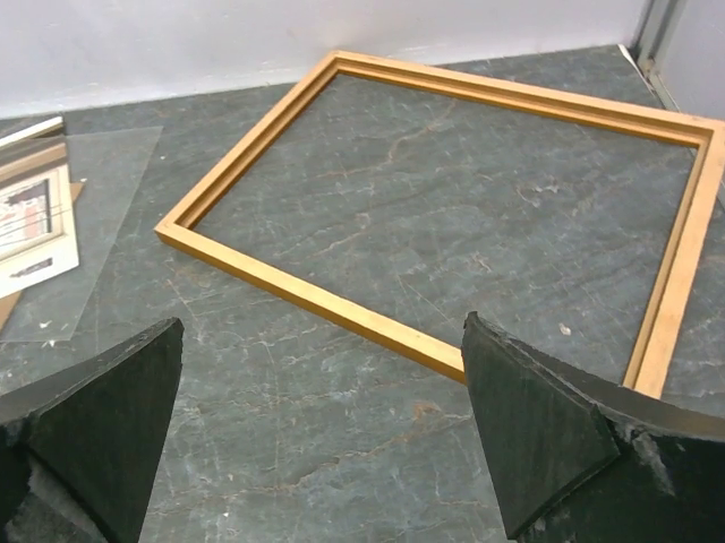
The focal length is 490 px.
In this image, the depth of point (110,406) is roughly 9.5 centimetres.
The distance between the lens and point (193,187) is 52.4 centimetres.
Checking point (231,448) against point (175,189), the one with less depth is point (231,448).
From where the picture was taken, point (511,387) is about 11.1 centimetres away.
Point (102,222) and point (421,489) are 41.8 centimetres apart.
